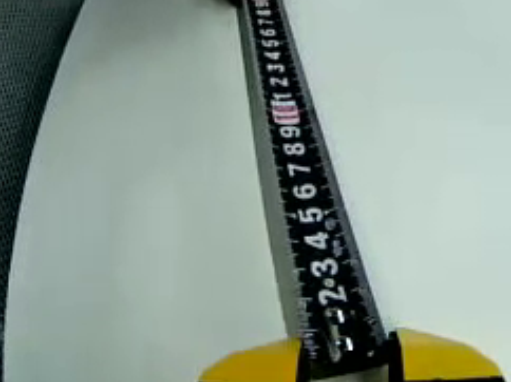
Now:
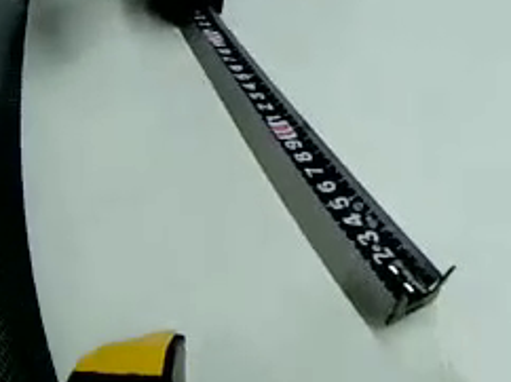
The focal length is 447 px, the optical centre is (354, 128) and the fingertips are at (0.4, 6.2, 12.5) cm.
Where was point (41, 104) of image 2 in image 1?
[69, 95]
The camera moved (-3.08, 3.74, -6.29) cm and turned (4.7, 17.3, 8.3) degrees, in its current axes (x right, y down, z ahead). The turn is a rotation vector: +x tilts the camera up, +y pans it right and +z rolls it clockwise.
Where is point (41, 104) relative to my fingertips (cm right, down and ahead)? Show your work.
Match in image 1: (69, 95)
Lens distortion: large, but it has little effect on this depth
Without the rotation = (69, 95) rotated by (-4.7, -17.3, -8.3) degrees = (-175, 194)
Shift in x = -175 - 41 = -216 px
Pixels from centre = -175 - 354 = -529 px
Depth = (focal length · move right - pixels from centre · move ahead) / shift = (447 · (-3.08) - (-529) · (-6.29)) / (-216) = (-1376.76 - 3327.41) / (-216) = -4704.17 / (-216) = 21.8 cm
Right of the camera ≈ -18.6 cm
Down from the camera ≈ -1.4 cm
Offset = (right, down, depth) - fingertips = (-18.6, -1.4, 21.8) - (0.4, 6.2, 12.5) = (-19.0, -7.6, 9.3) cm
Would the fingertips close on that exact spot? no
